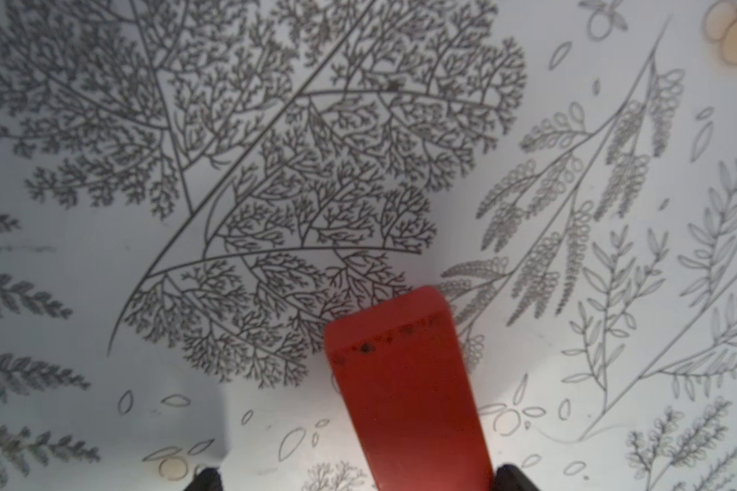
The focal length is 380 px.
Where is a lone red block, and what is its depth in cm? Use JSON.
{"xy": [411, 417], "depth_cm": 8.9}
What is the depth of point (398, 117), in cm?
8.7
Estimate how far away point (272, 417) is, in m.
0.103
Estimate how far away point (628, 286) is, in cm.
10.4
